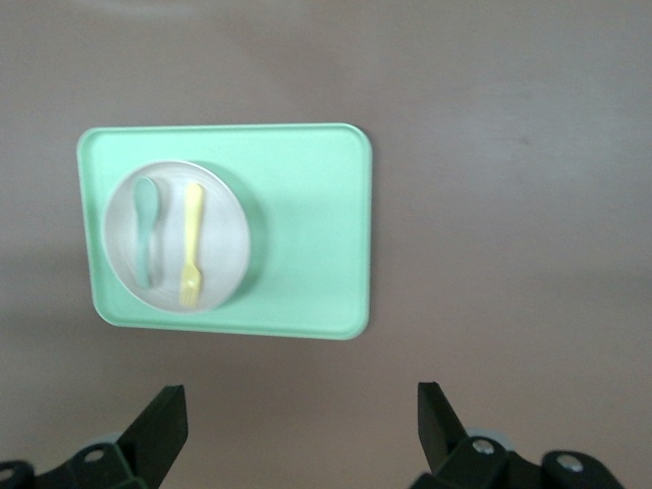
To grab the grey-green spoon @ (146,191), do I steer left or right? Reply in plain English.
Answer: Pretty sure it's left.
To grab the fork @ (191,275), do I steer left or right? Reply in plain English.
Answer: Pretty sure it's left.
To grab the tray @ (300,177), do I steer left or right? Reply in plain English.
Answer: Pretty sure it's left.
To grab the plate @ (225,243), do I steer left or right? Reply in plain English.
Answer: Pretty sure it's left.
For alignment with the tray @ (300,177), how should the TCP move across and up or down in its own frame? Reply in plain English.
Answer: You'd move 21 mm left and 105 mm up.
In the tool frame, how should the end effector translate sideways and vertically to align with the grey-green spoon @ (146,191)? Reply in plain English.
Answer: Move 216 mm left and 90 mm up.
